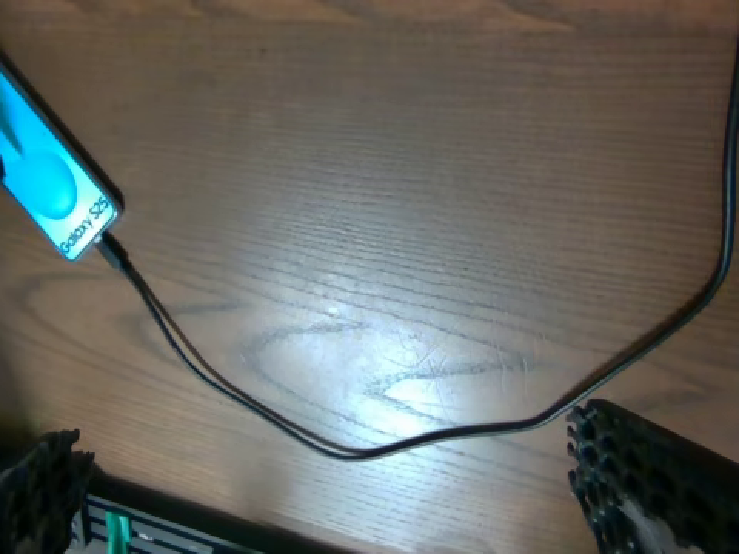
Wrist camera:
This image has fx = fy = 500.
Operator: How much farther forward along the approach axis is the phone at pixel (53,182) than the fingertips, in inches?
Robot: roughly 11 inches
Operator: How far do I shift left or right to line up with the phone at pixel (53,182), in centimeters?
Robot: left: 18 centimeters
